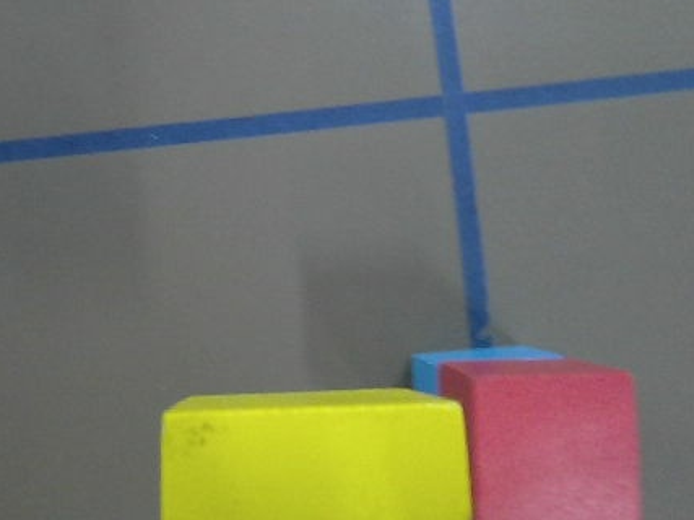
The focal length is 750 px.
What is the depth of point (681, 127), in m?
0.340
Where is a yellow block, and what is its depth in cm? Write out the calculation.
Location: (293, 488)
Edge pixels: (163, 487), (468, 487)
Apparent size = 468 − 163 = 305 px
True size ≈ 5.9 cm
Distance from the camera = focal length × true size ÷ apparent size = 750 × 5.9 ÷ 305 = 14.5 cm
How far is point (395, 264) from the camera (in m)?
0.335
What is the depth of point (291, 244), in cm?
33.7
